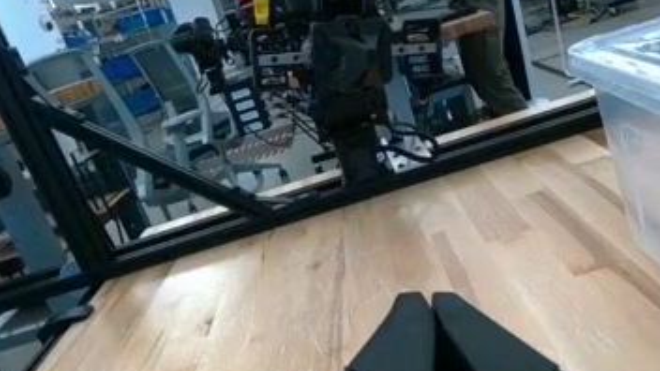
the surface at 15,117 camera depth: 739mm
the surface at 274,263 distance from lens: 665mm
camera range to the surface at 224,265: 708mm
